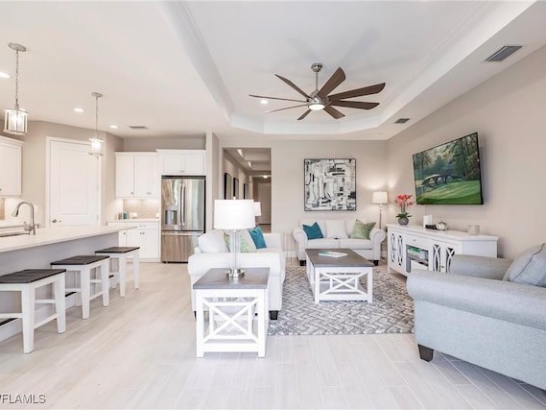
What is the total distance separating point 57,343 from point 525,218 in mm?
4653

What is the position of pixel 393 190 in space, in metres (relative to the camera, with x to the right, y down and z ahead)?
(2.69, -0.32, 6.15)

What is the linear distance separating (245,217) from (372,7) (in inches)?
84.1

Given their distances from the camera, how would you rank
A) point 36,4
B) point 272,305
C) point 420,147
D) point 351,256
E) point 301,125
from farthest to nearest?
point 301,125 > point 420,147 > point 351,256 > point 272,305 > point 36,4

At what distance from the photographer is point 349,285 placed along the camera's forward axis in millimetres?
3748

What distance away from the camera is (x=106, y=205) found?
595 cm

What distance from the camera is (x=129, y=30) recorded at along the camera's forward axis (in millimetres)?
2409

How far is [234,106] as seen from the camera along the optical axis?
5112 millimetres

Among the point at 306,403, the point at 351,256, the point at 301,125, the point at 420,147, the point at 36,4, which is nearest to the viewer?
the point at 306,403

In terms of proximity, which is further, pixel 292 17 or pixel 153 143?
pixel 153 143

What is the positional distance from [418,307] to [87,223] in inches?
235

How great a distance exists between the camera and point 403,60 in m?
3.35

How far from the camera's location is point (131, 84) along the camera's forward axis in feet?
11.8

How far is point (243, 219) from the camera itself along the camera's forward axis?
248 cm

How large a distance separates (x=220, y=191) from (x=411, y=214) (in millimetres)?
4177

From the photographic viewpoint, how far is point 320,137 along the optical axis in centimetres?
633

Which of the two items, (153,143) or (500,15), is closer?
(500,15)

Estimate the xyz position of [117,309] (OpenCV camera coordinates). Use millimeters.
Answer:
(-1834, 1240, 3455)

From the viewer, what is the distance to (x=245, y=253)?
2986 mm

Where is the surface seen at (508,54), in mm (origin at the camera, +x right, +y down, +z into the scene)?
(2308, -1477, 2672)

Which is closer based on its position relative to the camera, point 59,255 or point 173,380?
point 173,380

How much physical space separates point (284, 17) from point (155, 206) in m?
5.03

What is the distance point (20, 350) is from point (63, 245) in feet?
4.07
